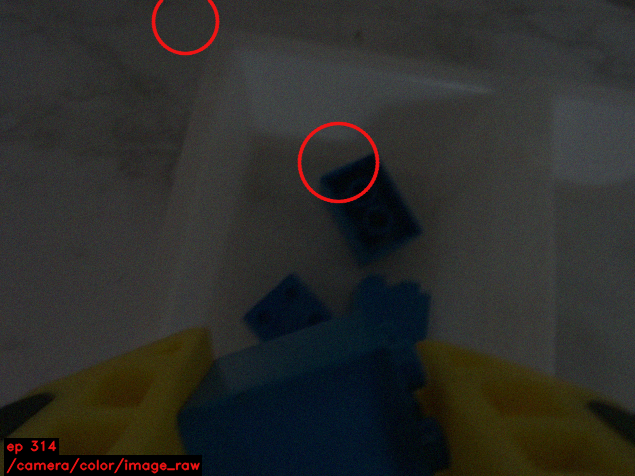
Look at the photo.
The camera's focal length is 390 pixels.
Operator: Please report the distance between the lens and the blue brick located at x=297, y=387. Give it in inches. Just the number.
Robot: 2.6
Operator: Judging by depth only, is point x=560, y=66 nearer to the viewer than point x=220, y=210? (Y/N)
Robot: N
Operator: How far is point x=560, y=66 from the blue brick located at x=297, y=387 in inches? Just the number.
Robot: 10.8
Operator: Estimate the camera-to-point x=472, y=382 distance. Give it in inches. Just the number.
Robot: 2.8
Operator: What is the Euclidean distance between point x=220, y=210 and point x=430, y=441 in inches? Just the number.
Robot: 5.0
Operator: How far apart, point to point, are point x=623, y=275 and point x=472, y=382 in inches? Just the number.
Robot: 7.7
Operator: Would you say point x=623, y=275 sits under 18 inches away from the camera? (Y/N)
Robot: Y
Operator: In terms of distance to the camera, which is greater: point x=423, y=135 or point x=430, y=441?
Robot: point x=423, y=135
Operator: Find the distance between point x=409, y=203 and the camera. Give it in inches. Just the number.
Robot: 8.4
